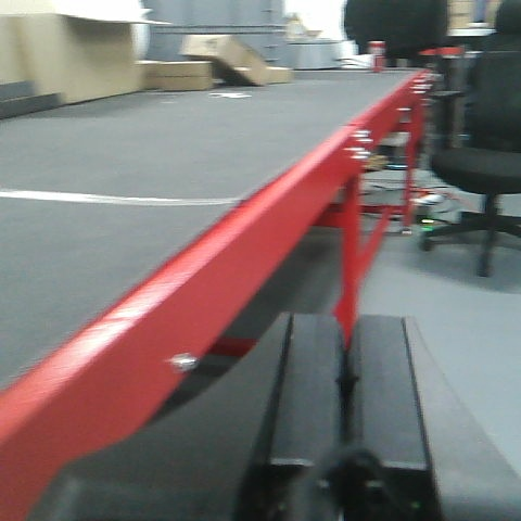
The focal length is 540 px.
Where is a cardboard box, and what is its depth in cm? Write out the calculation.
Position in the image: (237, 64)
Opposite edges: (216, 75), (238, 40)
Size in pixels = √((238 - 216)² + (75 - 40)²) = 41 px
Actual size ≈ 17.7 cm
Distance from the camera = focal length × actual size / size in pixels = 540 × 17.7 / 41 = 233.1 cm
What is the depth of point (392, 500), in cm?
7.4
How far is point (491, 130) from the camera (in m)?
2.619
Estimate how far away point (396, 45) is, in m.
2.855
